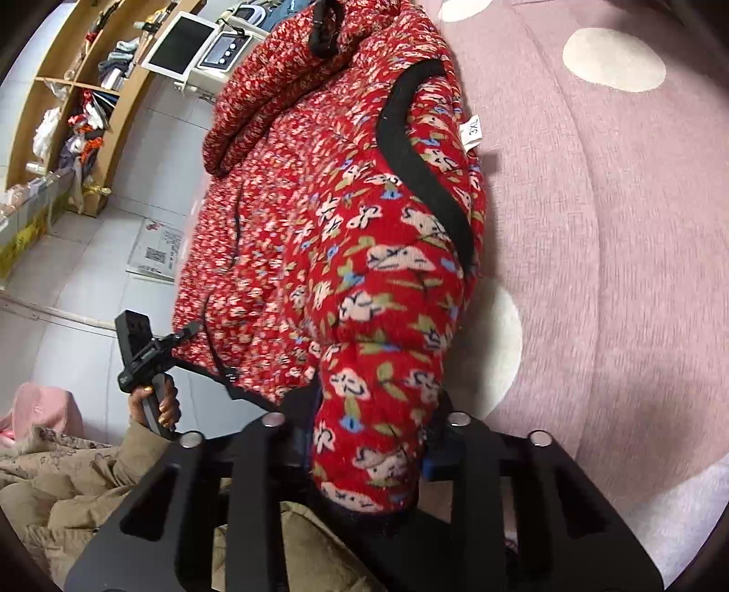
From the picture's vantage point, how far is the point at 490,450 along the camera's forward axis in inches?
2.38

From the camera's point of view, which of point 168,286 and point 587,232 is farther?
point 168,286

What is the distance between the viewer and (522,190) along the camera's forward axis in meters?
0.111

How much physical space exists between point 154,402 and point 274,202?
36.9 cm

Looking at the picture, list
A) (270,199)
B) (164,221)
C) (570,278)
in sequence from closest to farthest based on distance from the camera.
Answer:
(570,278), (270,199), (164,221)

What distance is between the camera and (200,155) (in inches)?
54.99

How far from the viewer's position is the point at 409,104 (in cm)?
11.4

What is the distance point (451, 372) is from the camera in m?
0.124

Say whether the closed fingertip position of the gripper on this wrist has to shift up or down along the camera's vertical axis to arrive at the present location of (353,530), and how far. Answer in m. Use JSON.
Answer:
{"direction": "down", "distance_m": 0.033}

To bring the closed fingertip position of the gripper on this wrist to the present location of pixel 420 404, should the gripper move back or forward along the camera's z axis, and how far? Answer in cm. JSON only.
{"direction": "back", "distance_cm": 5.9}

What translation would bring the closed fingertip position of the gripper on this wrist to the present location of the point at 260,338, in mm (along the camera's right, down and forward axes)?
(-84, -2, 85)

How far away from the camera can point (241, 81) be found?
0.882 feet

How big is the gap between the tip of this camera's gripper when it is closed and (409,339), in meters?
0.063

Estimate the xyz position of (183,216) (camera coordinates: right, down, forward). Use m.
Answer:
(-1.189, -0.527, 1.523)

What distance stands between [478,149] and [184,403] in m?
0.982

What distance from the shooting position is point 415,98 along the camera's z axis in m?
0.117

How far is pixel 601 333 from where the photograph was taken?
0.256 ft

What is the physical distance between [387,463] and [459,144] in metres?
0.127

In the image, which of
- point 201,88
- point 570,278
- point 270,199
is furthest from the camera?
point 201,88

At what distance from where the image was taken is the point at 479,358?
11.5 centimetres

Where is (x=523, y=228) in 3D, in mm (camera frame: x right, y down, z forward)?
(72, -30, 109)

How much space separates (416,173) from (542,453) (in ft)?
0.322

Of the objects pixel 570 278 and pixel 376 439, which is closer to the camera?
pixel 376 439

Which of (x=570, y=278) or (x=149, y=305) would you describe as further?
(x=149, y=305)

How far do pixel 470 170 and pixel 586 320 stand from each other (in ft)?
0.259

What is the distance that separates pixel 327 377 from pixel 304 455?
0.079 feet

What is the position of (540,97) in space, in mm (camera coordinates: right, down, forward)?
(99, -111, 102)
